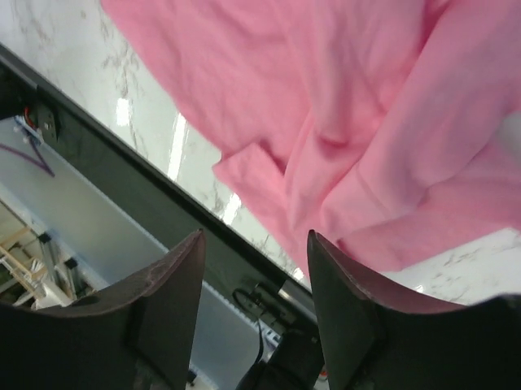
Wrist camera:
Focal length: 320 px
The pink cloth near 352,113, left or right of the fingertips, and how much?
6.7 cm right, roughly.
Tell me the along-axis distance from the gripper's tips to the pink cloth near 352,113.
Around 10.3 cm to go.
